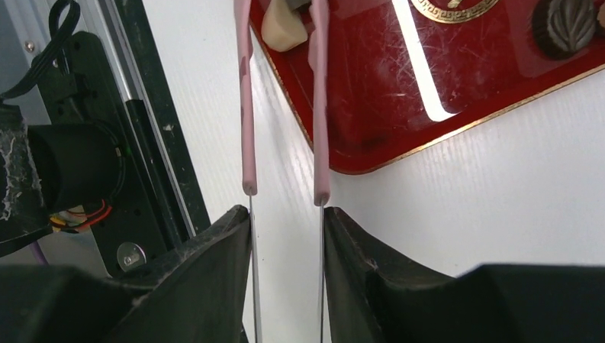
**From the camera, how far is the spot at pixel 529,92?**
0.181 m

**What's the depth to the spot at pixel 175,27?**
0.240 m

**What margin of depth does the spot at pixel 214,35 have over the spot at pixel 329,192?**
0.098 m

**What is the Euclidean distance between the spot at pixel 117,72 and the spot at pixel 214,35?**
0.088 m

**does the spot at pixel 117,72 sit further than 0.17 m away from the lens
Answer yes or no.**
yes

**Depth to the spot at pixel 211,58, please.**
0.237 m

